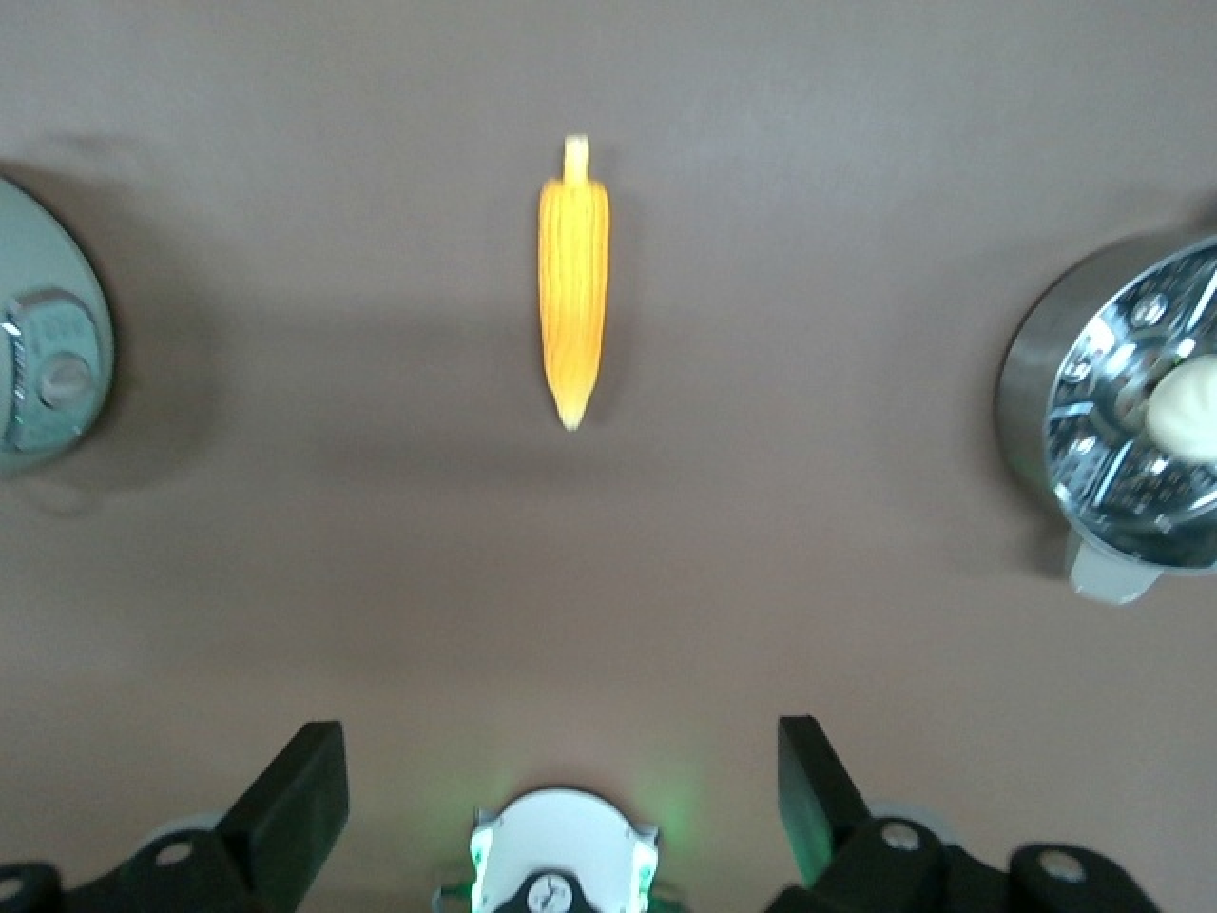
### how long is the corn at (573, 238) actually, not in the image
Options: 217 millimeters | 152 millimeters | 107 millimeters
217 millimeters

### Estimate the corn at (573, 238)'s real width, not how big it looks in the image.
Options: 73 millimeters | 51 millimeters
51 millimeters

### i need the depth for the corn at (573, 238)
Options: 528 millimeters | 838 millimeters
528 millimeters

